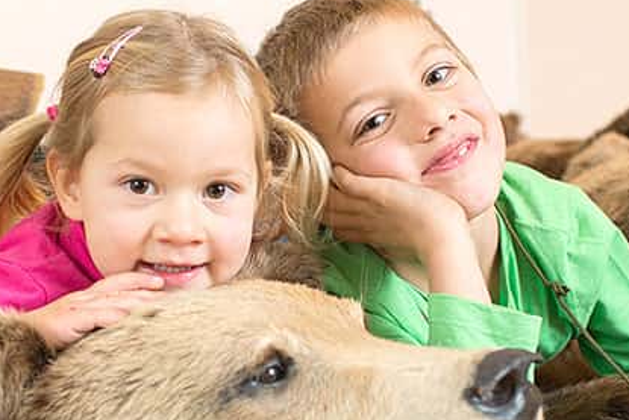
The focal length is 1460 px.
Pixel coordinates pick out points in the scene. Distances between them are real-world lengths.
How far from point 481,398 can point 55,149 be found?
55 cm

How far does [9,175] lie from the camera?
1578 mm

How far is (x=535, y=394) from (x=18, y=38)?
2.00 meters

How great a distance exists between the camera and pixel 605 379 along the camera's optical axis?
1484 millimetres

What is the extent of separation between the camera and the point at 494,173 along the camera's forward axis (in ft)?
5.03

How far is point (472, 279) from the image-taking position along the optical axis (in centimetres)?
141

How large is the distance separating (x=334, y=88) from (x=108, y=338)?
1.63 ft

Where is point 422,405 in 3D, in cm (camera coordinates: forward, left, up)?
(106, -8, -14)

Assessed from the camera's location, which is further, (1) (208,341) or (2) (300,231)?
(2) (300,231)

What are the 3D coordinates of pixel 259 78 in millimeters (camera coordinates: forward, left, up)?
(1410, 52, 126)

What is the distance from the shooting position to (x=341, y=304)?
4.16 ft

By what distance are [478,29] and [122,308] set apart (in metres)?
2.19

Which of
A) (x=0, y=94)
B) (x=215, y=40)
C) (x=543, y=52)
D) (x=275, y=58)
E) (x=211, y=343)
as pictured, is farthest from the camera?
(x=543, y=52)

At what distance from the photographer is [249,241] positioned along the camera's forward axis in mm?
1365

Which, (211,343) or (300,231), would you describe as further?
(300,231)

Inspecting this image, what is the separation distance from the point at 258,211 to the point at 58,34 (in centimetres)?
155

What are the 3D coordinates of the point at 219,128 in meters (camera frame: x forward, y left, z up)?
(1.32, 0.09, 0.07)

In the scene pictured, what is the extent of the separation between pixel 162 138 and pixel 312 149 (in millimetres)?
189

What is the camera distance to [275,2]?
310cm

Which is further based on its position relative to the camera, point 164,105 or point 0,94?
point 0,94

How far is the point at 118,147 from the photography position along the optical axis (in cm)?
131

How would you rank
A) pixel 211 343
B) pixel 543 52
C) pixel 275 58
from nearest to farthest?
1. pixel 211 343
2. pixel 275 58
3. pixel 543 52

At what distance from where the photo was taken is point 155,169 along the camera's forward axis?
51.9 inches
